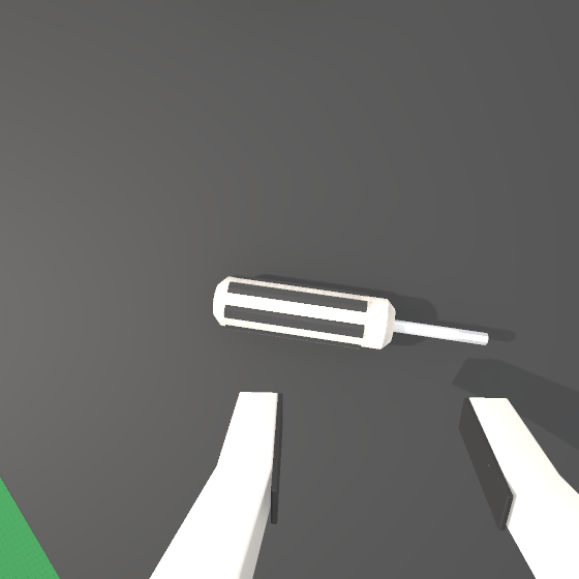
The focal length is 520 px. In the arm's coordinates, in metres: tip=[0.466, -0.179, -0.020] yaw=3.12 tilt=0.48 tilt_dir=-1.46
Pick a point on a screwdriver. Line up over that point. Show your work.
Screwdriver: at (318, 314)
Going straight down, the gripper lands at: (360, 376)
Gap right in the image ≈ -0.016 m
Gap up in the image ≈ 0.024 m
Image right, in the arm's axes = (cos(yaw), sin(yaw)) = (cos(3.12), sin(3.12)) = (-1.000, 0.022)
Image up, in the arm's axes = (-sin(yaw), cos(yaw)) = (-0.022, -1.000)
Move = gap right × image right + gap up × image up = -0.016 × (-1.000, 0.022) + 0.024 × (-0.022, -1.000) = (0.015, -0.024) m
Goal = tip + move = (0.466, -0.179) + (0.015, -0.024) = (0.481, -0.203) m
Distance to move = √(0.015² + (-0.024)²) = 0.028 m
Lined up already (within 0.02 m)? 0.028 ≥ 0.02, so no
